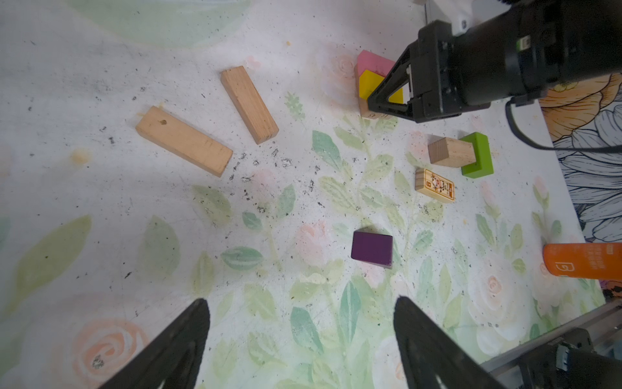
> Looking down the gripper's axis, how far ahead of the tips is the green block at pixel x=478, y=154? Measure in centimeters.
25.6 centimetres forward.
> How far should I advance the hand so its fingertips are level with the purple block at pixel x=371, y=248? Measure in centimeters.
Approximately 12.3 centimetres.
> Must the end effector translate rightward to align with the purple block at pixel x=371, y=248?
yes
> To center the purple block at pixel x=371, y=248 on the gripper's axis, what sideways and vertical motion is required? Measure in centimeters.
The gripper should go 7.7 centimetres right and 7.5 centimetres down.
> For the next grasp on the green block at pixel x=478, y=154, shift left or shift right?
The answer is right.
